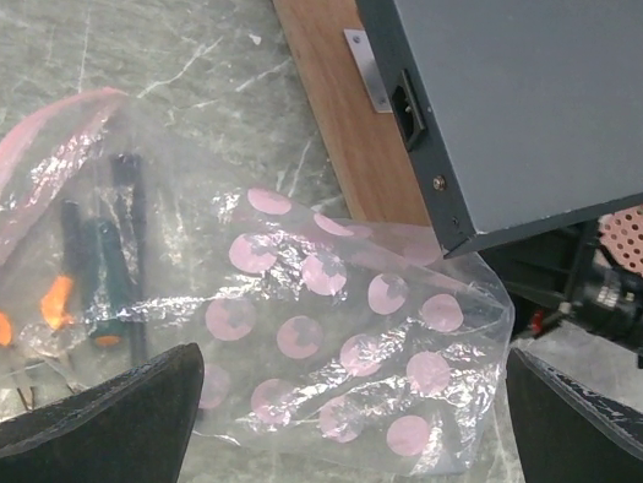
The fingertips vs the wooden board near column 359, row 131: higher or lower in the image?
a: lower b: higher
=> a
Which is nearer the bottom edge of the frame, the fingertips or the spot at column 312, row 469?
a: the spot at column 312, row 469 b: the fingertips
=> a
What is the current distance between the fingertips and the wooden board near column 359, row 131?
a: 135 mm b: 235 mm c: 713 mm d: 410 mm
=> d
